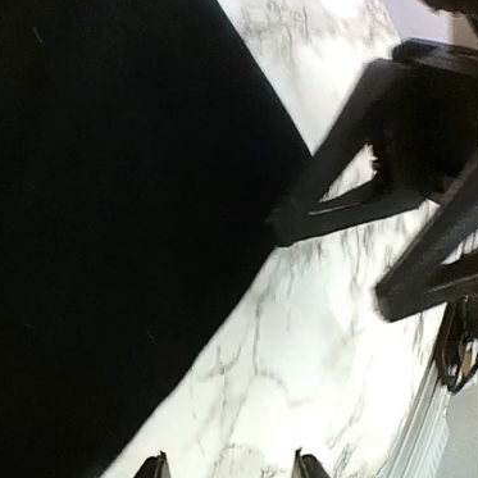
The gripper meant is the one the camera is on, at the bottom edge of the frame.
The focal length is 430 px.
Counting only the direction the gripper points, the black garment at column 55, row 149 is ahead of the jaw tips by 88 mm.
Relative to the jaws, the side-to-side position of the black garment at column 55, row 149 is 64 mm left.
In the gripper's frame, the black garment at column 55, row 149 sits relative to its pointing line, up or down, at 59 mm up.
